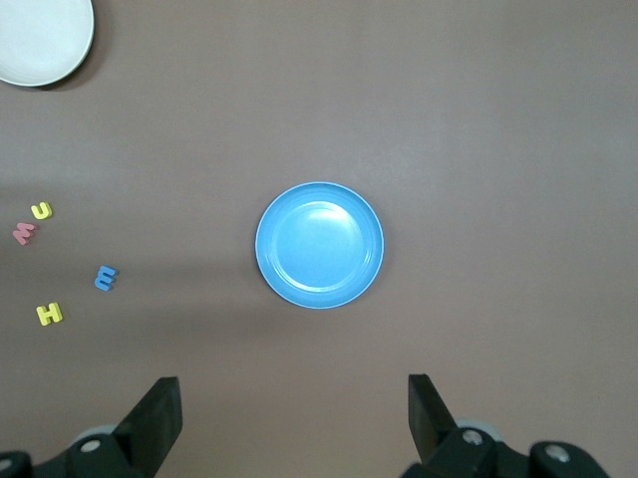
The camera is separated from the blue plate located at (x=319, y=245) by 60.9cm.
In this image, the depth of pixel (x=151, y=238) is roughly 61.1cm.
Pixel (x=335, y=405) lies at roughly 64.1cm from the camera.
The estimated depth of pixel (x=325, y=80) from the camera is 58.9cm.
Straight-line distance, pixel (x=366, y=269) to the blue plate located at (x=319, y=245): 8.2cm.
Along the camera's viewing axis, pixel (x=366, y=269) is 60.6cm out.
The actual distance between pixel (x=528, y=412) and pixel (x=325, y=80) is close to 64.0cm.
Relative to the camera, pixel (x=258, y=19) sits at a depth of 57.9cm.
